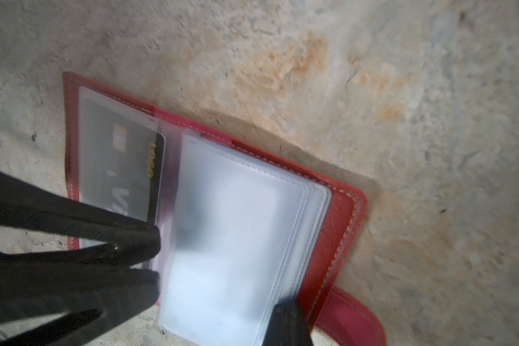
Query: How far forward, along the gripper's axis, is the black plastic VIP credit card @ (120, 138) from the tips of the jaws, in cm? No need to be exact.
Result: Looks like 5 centimetres.
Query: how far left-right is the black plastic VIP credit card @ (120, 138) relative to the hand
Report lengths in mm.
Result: I'd say 84 millimetres left.
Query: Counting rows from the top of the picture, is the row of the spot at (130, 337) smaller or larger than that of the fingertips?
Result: The row number is larger for the spot at (130, 337).
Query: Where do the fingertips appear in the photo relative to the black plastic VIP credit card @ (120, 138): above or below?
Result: In the photo, the fingertips are below the black plastic VIP credit card @ (120, 138).
